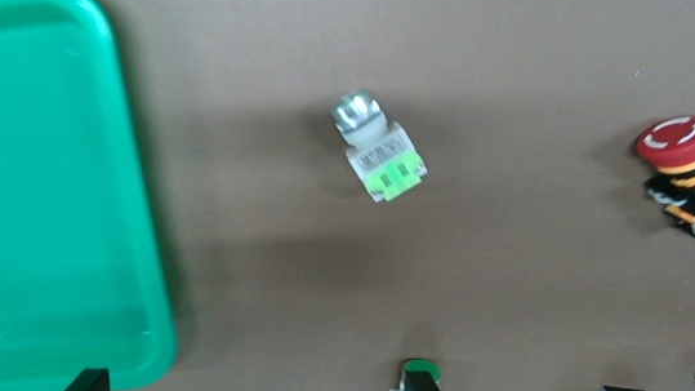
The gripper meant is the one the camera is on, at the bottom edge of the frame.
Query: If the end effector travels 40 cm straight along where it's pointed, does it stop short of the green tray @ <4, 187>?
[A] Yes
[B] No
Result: [B] No
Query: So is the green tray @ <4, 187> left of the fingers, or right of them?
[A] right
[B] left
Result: [B] left
